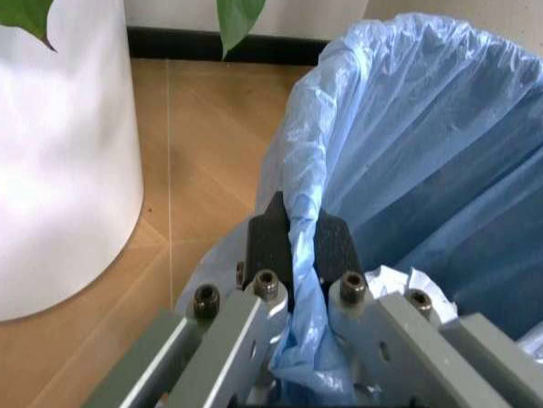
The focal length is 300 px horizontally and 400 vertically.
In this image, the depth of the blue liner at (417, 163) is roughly 200mm.
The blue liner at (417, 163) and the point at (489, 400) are 163mm apart.
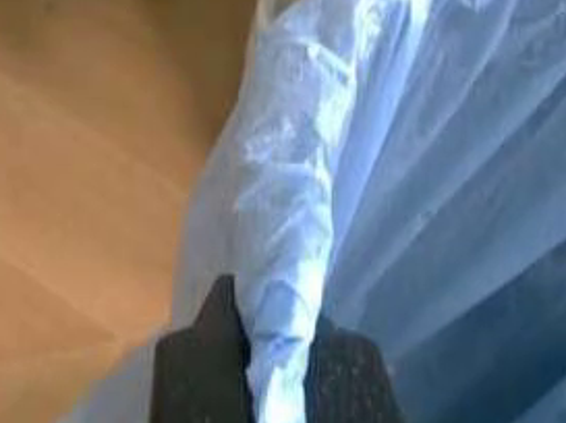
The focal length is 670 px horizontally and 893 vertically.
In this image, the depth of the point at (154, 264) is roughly 582mm.
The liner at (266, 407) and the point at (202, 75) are 660mm apart.
